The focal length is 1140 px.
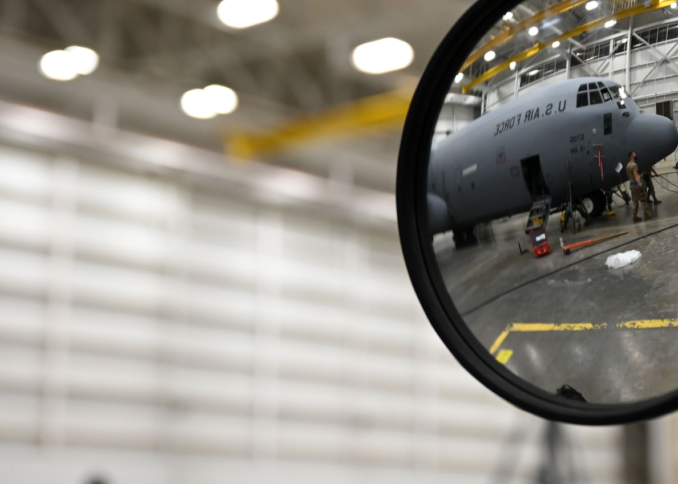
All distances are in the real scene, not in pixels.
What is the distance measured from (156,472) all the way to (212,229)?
6252mm

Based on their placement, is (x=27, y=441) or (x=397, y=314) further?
(x=397, y=314)

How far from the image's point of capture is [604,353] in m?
1.25

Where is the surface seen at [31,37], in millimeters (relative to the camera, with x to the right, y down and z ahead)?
(-6308, -4199, 23796)

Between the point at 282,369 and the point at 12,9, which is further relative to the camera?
the point at 282,369

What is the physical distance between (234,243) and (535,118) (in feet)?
92.6

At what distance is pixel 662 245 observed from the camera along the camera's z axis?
123 centimetres

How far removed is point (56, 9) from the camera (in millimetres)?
24001

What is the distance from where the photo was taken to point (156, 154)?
27.2 metres

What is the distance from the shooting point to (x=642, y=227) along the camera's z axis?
1.24m

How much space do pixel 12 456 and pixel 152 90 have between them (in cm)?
859

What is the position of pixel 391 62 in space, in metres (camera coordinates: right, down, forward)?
(0.99, -3.39, 21.56)

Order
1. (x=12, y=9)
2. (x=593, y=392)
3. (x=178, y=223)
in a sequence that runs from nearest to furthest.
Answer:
(x=593, y=392) → (x=12, y=9) → (x=178, y=223)

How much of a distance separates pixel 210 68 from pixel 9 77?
439cm

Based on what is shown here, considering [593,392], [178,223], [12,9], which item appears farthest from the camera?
[178,223]

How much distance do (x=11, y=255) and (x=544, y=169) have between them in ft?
80.2

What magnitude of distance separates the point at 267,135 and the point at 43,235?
5.42 m

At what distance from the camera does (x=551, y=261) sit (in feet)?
4.32

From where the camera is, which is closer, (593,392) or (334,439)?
(593,392)

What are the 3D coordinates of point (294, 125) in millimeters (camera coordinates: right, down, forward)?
(-990, -2587, 25392)

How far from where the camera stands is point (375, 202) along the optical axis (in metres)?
31.8

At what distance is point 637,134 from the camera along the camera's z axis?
1244 millimetres

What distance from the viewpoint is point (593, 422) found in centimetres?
123
